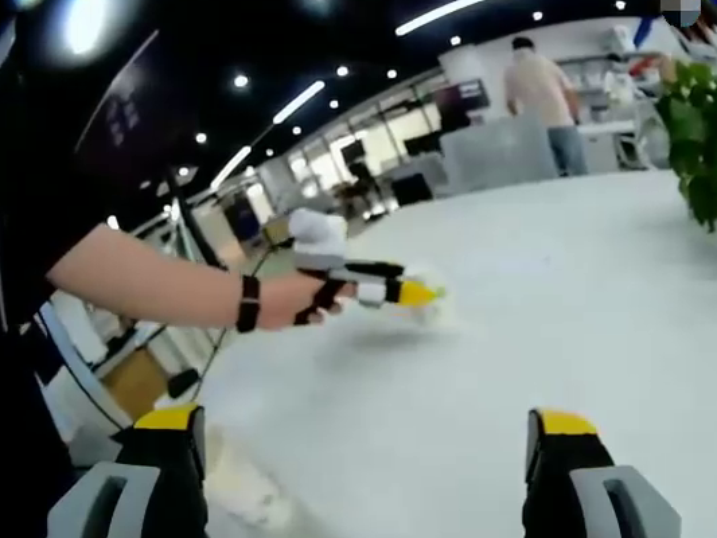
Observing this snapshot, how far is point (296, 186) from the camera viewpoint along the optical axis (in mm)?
5330

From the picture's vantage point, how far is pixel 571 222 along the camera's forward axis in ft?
1.594

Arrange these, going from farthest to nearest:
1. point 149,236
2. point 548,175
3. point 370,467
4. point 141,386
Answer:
point 149,236 → point 141,386 → point 548,175 → point 370,467

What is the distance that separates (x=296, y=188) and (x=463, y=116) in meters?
3.599

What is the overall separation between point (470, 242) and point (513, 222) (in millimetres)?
132

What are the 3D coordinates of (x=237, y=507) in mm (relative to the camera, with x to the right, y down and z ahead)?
(-102, 195, 158)

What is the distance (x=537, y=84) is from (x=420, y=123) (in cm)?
379.8

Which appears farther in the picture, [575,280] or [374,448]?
[575,280]

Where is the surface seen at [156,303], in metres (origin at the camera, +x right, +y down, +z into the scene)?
(-0.212, 0.033, 0.244)

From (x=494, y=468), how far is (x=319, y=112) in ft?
19.289

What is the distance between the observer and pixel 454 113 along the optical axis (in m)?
2.556

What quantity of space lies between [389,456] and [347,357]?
0.650 ft

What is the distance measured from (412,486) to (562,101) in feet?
8.075

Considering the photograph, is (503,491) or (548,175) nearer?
(503,491)

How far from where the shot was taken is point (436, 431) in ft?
0.779

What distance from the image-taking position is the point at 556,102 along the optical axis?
58.63 inches

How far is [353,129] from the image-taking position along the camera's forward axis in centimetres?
517.9

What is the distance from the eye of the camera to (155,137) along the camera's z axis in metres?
2.968

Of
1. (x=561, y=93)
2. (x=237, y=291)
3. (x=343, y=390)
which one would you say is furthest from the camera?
(x=561, y=93)

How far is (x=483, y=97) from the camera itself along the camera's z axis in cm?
241.6

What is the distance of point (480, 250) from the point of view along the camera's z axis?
0.551m

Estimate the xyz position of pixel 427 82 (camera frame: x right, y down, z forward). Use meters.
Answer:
(1.303, -3.649, 4.593)

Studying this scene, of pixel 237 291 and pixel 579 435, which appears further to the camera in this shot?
pixel 237 291
